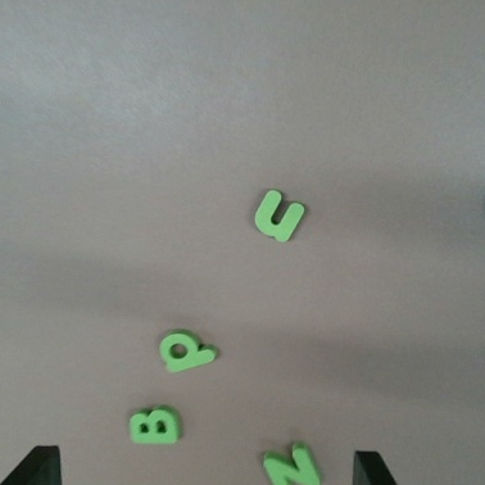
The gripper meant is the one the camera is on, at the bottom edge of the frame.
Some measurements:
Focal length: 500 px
> Estimate how far the green letter at pixel (x=299, y=470) sits to the left or right of the gripper tips. I need it in cm.
5.0 centimeters right
> Along the approach vector, what's the offset from the TCP to the green letter at pixel (x=299, y=470) in cm?
15.6 centimeters
